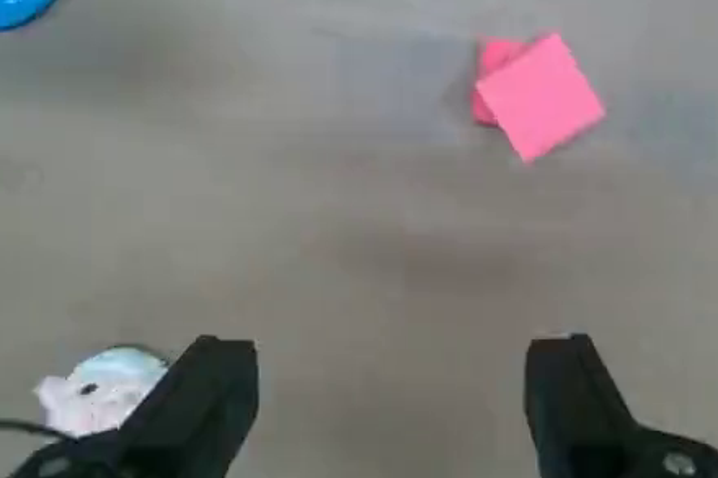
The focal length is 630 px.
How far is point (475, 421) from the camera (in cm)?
55.2
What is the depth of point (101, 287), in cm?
53.5
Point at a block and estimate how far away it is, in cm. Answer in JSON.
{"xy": [540, 101], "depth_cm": 39.4}
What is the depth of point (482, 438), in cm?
55.4
